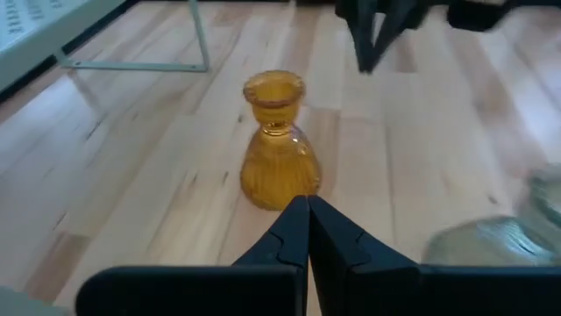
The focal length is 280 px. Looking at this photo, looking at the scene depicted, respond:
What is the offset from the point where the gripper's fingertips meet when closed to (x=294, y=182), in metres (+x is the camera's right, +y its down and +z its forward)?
(0.000, -0.003, 0.113)

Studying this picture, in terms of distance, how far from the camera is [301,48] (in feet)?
1.35

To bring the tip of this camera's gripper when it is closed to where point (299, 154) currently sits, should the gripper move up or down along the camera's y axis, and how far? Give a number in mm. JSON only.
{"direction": "up", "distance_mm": 24}

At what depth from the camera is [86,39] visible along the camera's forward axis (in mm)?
474

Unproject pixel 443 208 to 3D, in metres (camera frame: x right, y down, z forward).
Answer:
(0.130, 0.038, 0.227)

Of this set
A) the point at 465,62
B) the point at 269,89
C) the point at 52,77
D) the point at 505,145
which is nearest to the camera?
the point at 269,89

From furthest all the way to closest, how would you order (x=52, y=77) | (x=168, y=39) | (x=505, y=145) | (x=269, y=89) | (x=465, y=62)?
1. (x=168, y=39)
2. (x=52, y=77)
3. (x=465, y=62)
4. (x=505, y=145)
5. (x=269, y=89)

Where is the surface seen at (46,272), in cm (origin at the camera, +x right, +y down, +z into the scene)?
(-17.5, 8.3, 20.9)

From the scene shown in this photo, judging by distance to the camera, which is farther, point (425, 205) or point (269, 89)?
point (425, 205)

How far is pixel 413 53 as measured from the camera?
38.5 centimetres

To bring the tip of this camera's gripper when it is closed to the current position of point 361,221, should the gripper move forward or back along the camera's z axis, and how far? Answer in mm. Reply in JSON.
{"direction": "forward", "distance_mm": 113}

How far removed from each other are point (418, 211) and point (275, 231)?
0.19 m

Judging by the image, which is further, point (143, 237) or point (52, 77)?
point (52, 77)

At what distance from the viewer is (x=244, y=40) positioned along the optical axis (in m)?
0.44

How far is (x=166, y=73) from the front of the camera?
38.6 centimetres

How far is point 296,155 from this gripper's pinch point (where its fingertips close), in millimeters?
108

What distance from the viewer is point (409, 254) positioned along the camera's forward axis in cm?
20.3

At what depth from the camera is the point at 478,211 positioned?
0.22 m

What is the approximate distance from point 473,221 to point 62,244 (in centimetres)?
32.4

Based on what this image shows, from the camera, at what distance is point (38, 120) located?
13.03 inches

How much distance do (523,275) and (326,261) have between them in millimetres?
46

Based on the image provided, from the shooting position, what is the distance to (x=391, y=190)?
9.46 inches

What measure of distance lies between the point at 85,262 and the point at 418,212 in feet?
0.85

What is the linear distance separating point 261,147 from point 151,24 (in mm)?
432

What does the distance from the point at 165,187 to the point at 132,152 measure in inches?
2.56

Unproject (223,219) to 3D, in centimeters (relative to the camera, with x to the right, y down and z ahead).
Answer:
(-4.8, 4.7, 23.1)

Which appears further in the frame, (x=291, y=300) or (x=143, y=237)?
(x=143, y=237)
